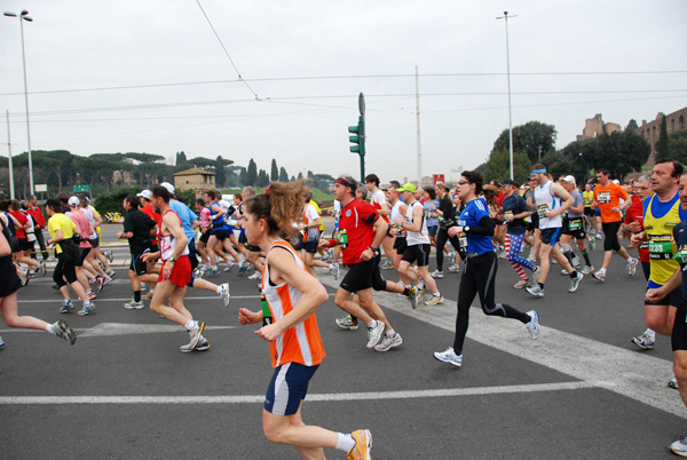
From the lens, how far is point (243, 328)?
6316 millimetres

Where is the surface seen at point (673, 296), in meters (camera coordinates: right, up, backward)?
(2.48, -0.50, -3.57)

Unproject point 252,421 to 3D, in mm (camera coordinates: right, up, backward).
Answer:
(-690, -1453, -3598)

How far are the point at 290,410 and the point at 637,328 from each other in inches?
197

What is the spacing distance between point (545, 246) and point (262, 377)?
17.8ft

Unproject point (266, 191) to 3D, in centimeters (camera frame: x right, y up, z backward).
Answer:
(-44, 22, -269)

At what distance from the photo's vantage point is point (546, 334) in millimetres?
5582

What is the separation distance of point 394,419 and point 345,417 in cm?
37

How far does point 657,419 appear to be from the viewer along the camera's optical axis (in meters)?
3.46

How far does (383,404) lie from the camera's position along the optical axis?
3.84 meters

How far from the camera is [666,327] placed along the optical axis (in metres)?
3.74

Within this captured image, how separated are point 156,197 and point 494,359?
4.25 meters

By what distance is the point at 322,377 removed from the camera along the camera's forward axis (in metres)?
4.48

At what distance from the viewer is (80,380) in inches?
182

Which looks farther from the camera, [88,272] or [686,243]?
[88,272]

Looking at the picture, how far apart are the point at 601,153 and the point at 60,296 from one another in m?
79.0

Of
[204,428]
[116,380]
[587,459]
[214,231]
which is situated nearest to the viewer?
[587,459]

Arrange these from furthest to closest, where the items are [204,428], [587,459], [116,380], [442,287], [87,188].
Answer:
[87,188] → [442,287] → [116,380] → [204,428] → [587,459]

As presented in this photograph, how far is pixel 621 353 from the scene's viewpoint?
16.0ft

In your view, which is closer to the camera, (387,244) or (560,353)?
(560,353)

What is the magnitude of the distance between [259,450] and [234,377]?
4.73 feet

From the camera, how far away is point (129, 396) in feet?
13.7

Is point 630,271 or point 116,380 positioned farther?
point 630,271
